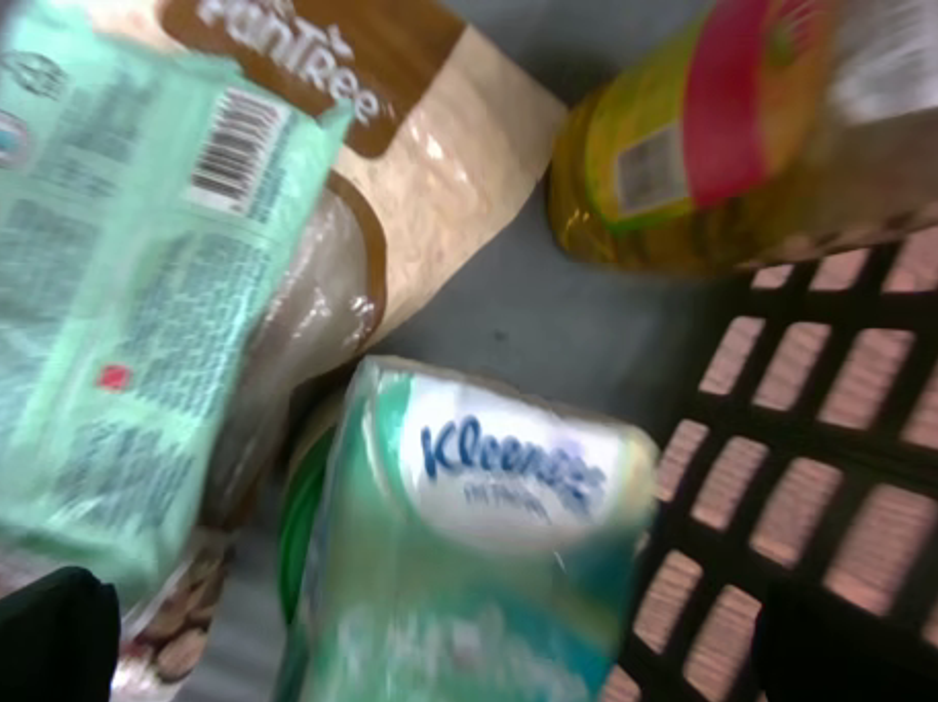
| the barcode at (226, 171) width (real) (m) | 0.014 |
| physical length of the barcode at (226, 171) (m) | 0.029 |
